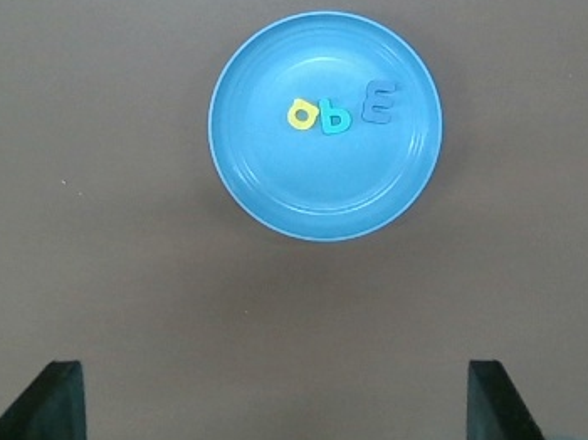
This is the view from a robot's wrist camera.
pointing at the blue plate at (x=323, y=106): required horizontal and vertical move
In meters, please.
0.013m to the right; 0.047m up
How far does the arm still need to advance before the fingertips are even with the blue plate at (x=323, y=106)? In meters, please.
About 0.407m
